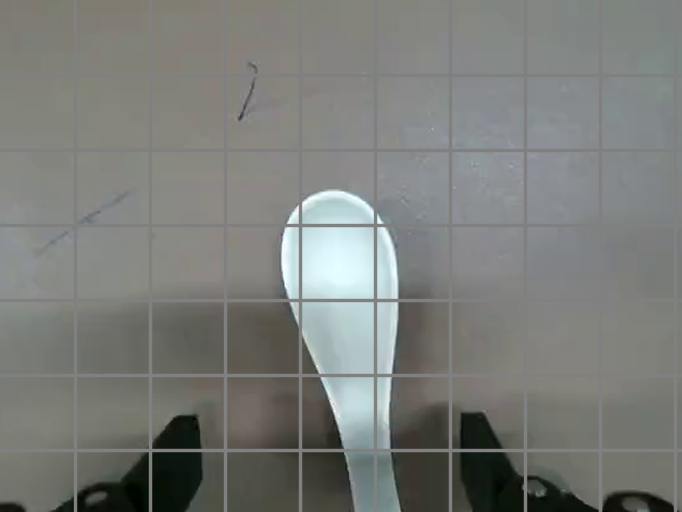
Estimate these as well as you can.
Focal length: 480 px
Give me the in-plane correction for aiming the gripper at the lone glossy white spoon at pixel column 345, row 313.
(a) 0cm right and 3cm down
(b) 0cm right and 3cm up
b
